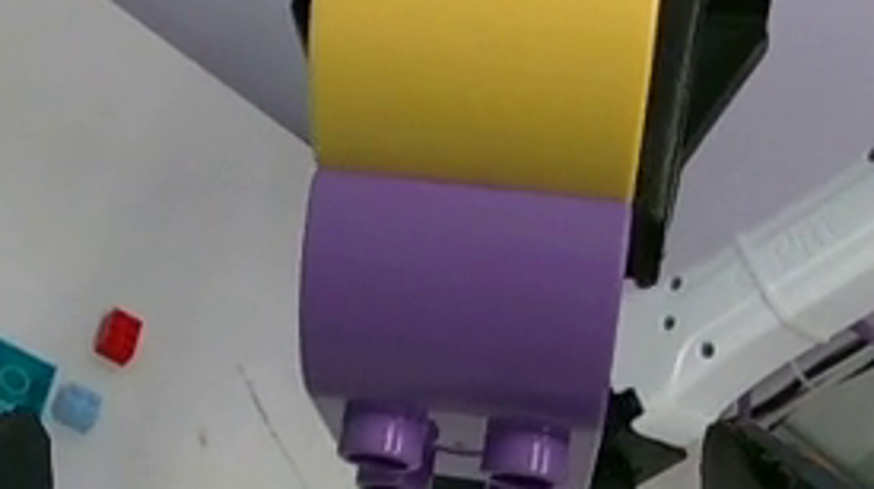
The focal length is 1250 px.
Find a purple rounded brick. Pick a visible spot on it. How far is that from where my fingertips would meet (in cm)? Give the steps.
Where the fingertips would meet: pixel (369, 441), depth ≈ 14.9 cm
Purple rounded brick: pixel (456, 300), depth ≈ 12.0 cm
Ahead = object depth − fingertip depth = 12.0 − 14.9 = -2.9 cm
Right of the fingertips ≈ 1.0 cm
Down from the fingertips ≈ -1.7 cm
Distance = √(ahead² + right² + down²) = √((-2.9)² + 1.0² + (-1.7)²) = 3.5 cm
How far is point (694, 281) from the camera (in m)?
0.549
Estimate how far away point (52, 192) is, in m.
0.624
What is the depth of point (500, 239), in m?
0.119
